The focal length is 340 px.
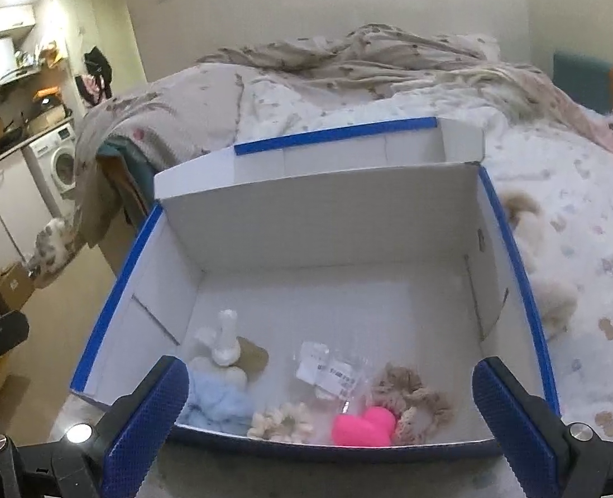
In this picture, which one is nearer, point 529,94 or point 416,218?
point 416,218

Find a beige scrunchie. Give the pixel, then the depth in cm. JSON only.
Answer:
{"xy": [417, 401], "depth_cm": 25.1}

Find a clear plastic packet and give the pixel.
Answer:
[330,370]

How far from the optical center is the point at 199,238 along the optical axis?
38.7 centimetres

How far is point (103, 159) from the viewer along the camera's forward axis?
0.563 meters

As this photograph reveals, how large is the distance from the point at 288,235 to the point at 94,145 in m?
0.714

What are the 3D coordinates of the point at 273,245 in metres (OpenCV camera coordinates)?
(-0.037, -0.004, 0.379)

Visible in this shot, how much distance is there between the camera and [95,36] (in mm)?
2481

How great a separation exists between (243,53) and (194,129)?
976 millimetres

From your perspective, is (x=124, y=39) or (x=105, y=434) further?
(x=124, y=39)

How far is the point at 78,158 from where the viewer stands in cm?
75.6

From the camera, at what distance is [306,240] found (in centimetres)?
36.7

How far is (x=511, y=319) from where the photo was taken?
20.6cm

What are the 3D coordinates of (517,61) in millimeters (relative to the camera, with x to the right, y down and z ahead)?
(1082, -1010, 1361)

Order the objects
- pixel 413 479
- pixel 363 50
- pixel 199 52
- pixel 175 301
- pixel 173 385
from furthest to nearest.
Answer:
pixel 199 52 → pixel 363 50 → pixel 175 301 → pixel 413 479 → pixel 173 385

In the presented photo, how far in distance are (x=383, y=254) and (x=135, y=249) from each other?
0.258 meters

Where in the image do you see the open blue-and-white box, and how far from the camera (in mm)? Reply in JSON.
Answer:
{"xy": [124, 289], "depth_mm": 286}

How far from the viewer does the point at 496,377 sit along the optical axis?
85mm

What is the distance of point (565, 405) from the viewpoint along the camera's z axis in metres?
0.214

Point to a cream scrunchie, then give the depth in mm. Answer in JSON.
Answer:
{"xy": [277, 423], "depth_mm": 258}

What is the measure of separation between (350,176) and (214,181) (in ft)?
0.865

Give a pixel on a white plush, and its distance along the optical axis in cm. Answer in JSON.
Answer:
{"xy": [224, 345], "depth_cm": 30.6}
